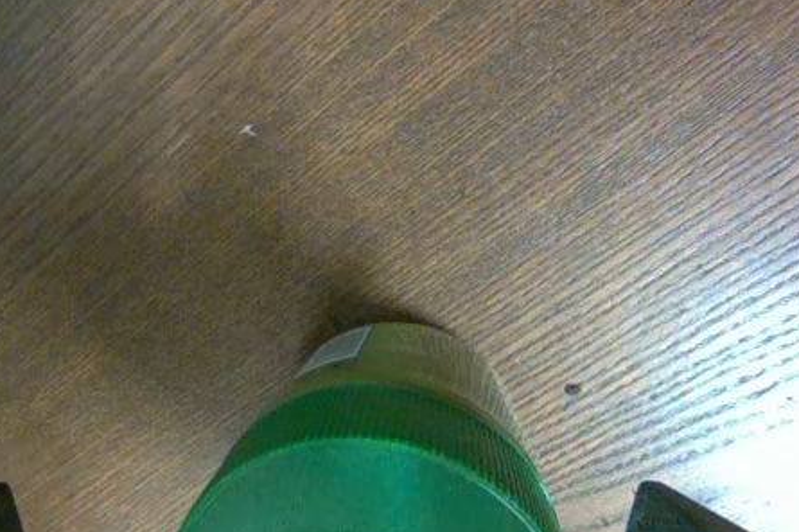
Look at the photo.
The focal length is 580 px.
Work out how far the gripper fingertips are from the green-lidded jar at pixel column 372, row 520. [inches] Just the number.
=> 0.4
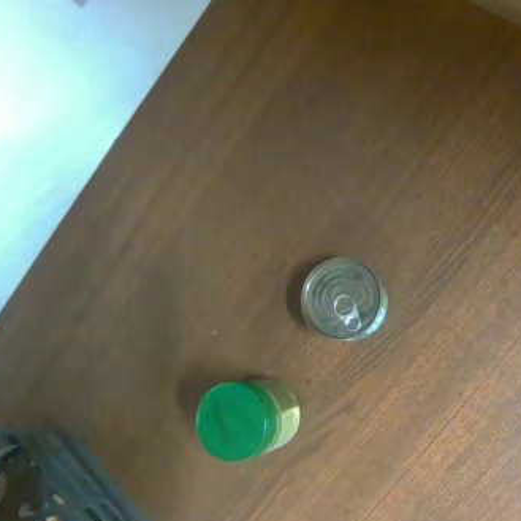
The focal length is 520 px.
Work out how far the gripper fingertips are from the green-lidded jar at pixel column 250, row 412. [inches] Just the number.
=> 13.3
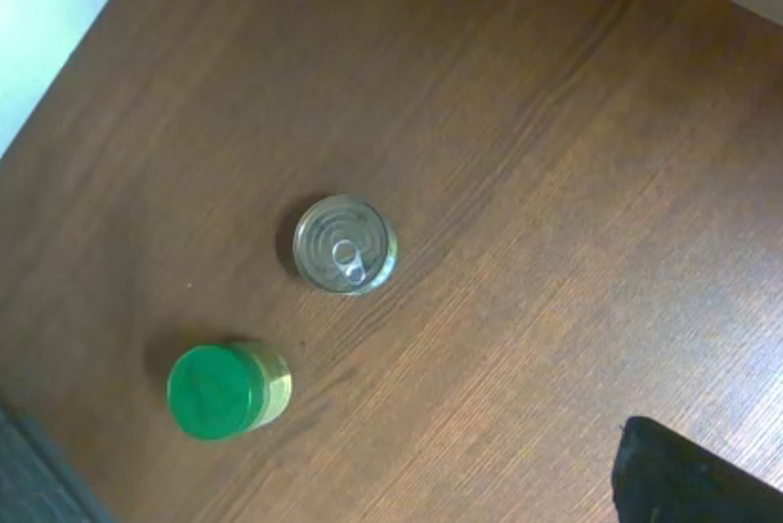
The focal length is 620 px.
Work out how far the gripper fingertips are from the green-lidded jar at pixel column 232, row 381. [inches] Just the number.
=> 13.3
